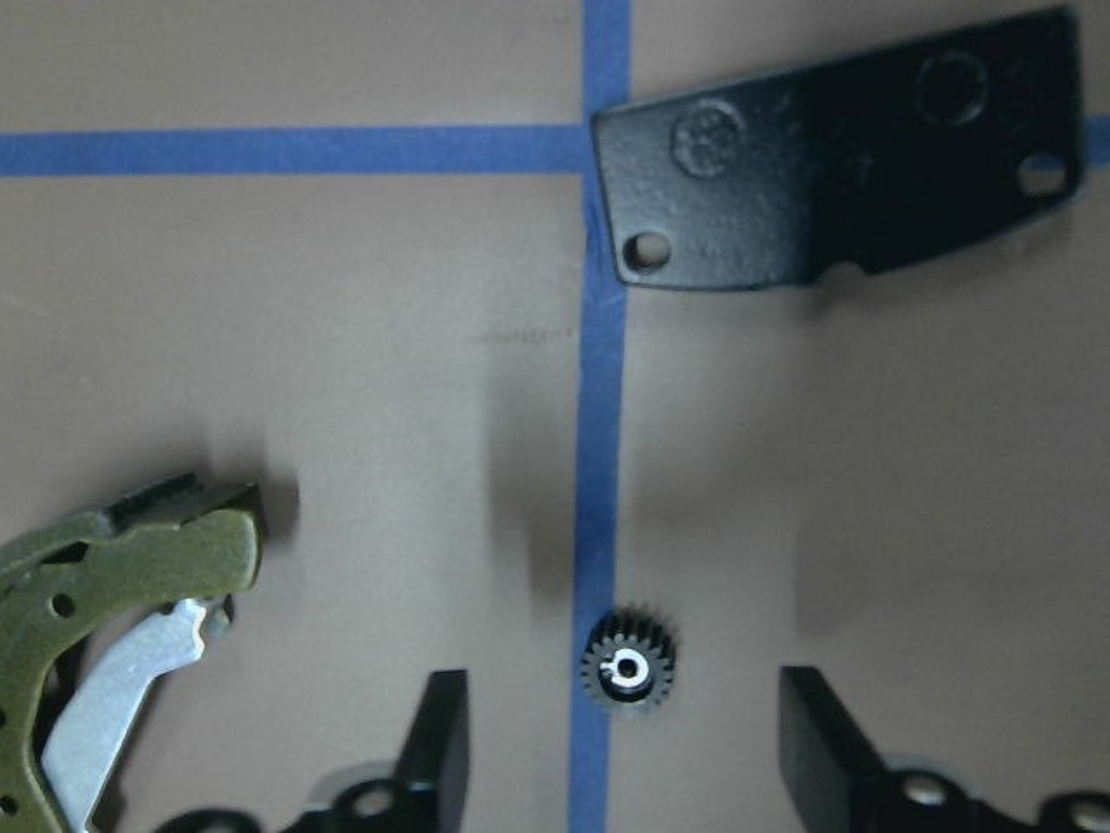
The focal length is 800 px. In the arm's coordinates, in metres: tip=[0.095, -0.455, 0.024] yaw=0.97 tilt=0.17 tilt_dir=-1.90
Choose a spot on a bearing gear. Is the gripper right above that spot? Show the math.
Bearing gear: pixel (630, 651)
Spot straight below the gripper: (632, 648)
Gap right in the picture: about -0.001 m
Gap up in the picture: about -0.001 m
Picture right, in the arm's axes = (cos(yaw), sin(yaw)) = (cos(0.97), sin(0.97)) = (0.565, 0.825)
Picture up, in the arm's axes = (-sin(yaw), cos(yaw)) = (-0.825, 0.565)
Move = gap right * picture right + gap up * picture up = -0.001 * (0.565, 0.825) + (-0.001) * (-0.825, 0.565) = (0.000, -0.001) m
Target = tip + move = (0.095, -0.455) + (0.000, -0.001) = (0.095, -0.456) m
Distance to move = sqrt(0.000^2 + (-0.001)^2) = 0.001 m
Lined up (within 0.02 m)? 0.001 < 0.02, so yes
